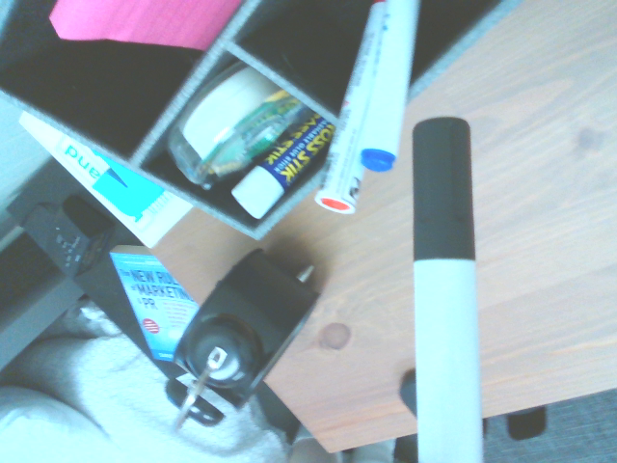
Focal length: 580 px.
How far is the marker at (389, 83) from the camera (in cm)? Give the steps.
True span: about 1.4 cm
Endpoints: (374, 81), (408, 87)
Span in pixels = sqrt((408 - 374)^2 + (87 - 81)^2) = 35 px
Distance from the camera = focal length * true span / span in pixels = 580 * 1.4 / 35 = 23.2 cm
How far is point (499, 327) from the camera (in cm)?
37.7
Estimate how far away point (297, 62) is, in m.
0.262
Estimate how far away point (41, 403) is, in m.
1.074
